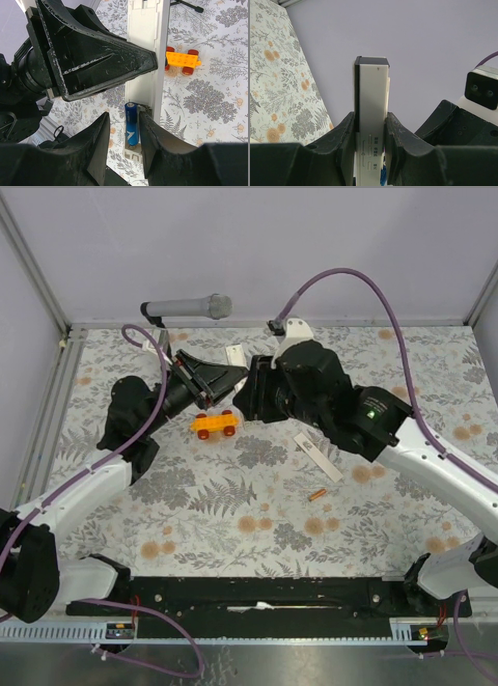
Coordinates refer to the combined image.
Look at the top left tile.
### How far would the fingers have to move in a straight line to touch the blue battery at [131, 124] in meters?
0.010 meters

